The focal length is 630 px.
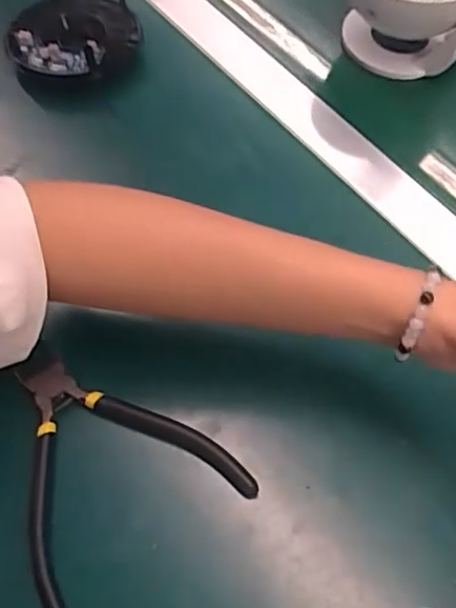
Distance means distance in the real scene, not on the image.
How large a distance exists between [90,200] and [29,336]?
0.238 feet

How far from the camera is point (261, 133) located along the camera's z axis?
1.528 ft

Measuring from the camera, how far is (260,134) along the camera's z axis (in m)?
0.466

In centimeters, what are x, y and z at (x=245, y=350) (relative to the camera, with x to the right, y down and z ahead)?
(1.1, 2.9, 38.0)

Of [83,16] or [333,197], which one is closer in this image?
[333,197]

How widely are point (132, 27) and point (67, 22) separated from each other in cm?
5.1

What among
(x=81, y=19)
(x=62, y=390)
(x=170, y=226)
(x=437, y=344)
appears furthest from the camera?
(x=81, y=19)

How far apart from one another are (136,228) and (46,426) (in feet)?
0.405

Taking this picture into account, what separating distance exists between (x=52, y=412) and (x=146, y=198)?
13.1cm

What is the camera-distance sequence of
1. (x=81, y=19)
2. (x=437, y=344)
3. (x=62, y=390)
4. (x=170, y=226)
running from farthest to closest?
(x=81, y=19)
(x=62, y=390)
(x=170, y=226)
(x=437, y=344)

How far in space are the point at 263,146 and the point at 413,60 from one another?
0.149 m

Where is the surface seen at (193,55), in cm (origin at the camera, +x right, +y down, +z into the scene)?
(-2.6, -19.2, 49.7)

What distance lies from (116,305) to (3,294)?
5.7cm

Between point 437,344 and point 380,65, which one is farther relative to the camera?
point 380,65

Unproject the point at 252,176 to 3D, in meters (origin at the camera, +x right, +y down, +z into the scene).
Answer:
(0.019, -0.096, 0.477)

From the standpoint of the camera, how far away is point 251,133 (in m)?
0.468

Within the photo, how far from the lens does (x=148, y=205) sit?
0.979 feet

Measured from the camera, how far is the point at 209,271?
300 millimetres

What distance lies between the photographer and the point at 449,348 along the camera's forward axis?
26.9 centimetres

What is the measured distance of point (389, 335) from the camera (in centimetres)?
27.8

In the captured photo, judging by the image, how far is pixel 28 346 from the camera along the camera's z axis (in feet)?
1.042

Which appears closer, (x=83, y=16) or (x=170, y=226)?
(x=170, y=226)

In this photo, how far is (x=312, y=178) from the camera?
45.6 centimetres
